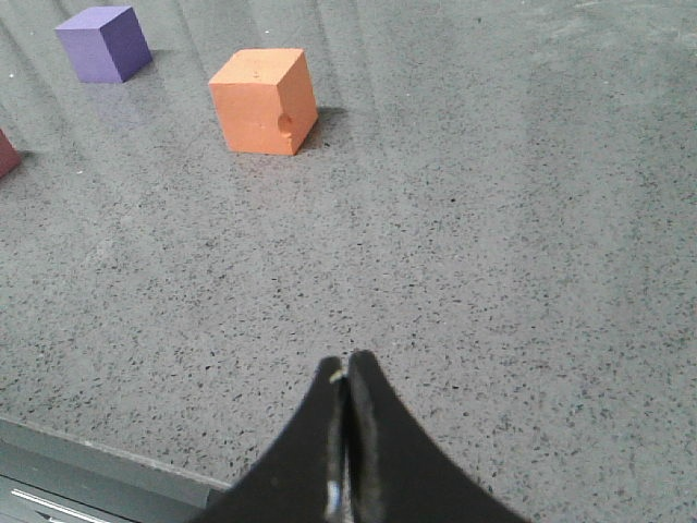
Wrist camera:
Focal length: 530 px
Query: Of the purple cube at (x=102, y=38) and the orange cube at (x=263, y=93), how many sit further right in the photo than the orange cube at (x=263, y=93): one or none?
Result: none
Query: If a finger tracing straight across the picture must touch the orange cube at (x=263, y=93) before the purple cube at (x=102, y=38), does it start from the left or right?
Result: right
